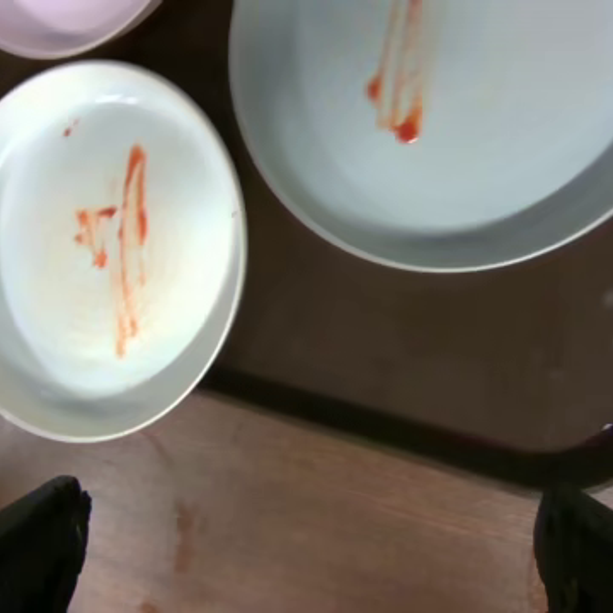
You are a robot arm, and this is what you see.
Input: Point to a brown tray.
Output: (x=452, y=383)
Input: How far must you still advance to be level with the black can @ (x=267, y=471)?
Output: I don't see a black can.
